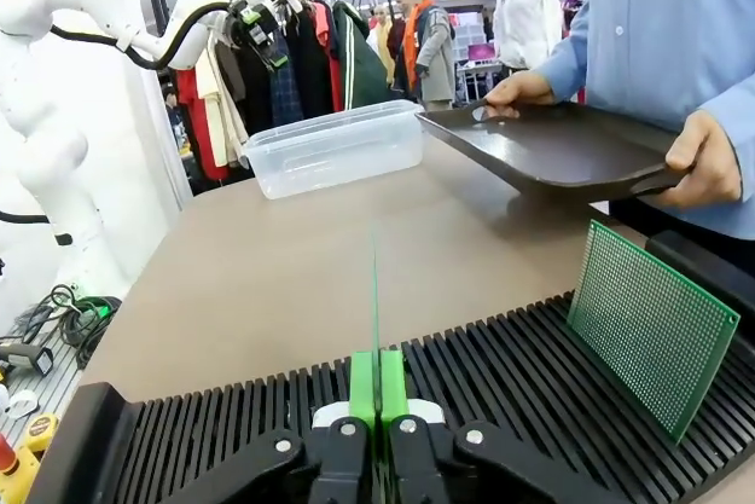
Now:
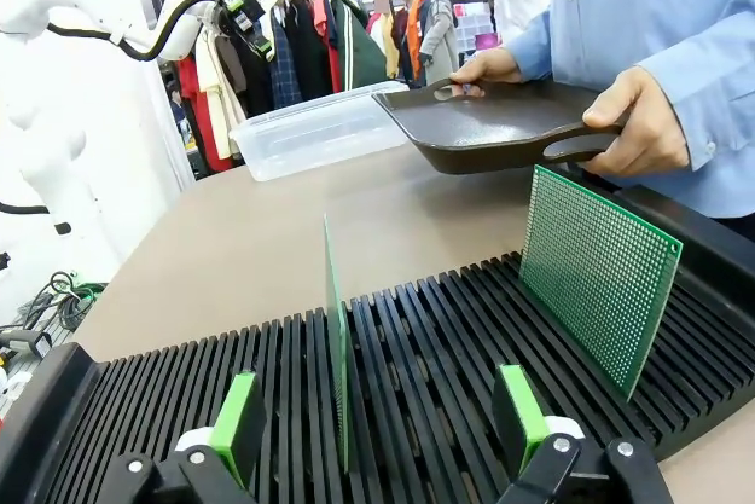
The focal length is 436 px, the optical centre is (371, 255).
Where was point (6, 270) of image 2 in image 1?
[1, 277]
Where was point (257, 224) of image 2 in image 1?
[277, 247]
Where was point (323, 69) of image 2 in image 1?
[323, 79]
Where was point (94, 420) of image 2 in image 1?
[139, 469]
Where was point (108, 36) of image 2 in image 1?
[114, 42]
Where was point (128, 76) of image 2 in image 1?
[125, 80]
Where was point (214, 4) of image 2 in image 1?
[226, 14]
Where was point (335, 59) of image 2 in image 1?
[336, 70]
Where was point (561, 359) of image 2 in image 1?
[615, 407]
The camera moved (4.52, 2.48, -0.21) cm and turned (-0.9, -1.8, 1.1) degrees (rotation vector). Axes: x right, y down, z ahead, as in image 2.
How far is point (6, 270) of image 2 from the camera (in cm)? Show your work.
Same point in image 1: (1, 277)
Lens distortion: too large to triangulate
Estimated depth: about 95.7 cm
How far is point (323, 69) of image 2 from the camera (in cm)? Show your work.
Same point in image 1: (323, 79)
Lens distortion: too large to triangulate
Estimated depth: about 179.1 cm
